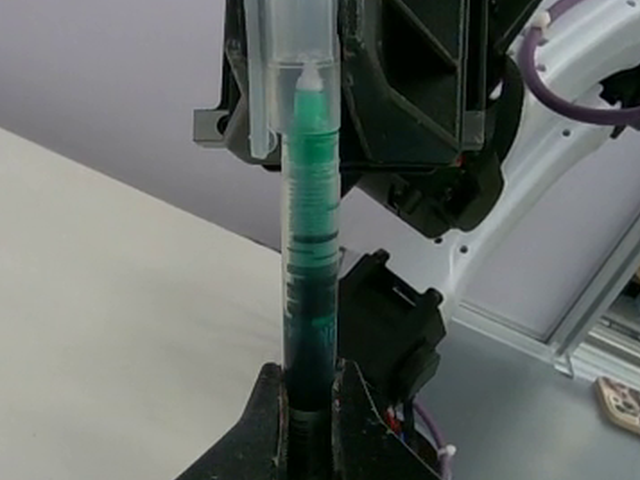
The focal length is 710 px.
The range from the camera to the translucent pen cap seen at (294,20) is 0.105 metres.
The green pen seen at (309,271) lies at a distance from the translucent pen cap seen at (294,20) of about 0.039 metres.
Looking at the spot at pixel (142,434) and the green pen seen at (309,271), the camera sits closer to the green pen seen at (309,271).
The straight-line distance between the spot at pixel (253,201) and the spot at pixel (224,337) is 0.248 metres.
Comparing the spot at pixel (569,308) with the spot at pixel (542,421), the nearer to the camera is the spot at pixel (542,421).
